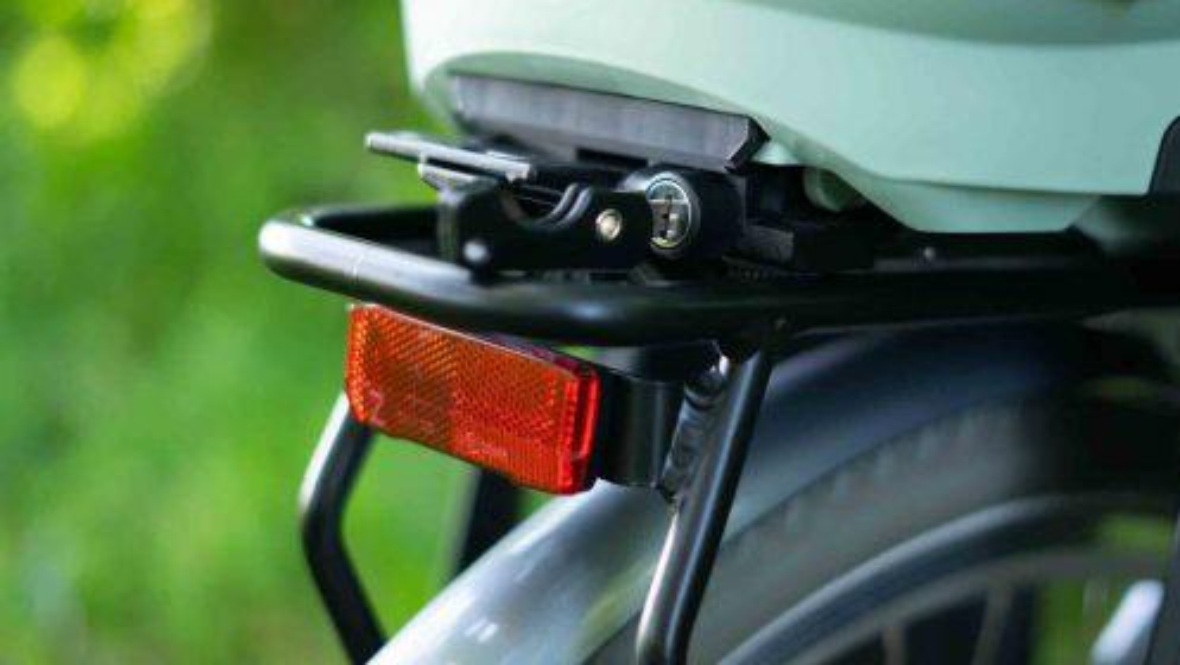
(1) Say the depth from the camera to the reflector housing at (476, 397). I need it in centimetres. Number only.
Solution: 96.9
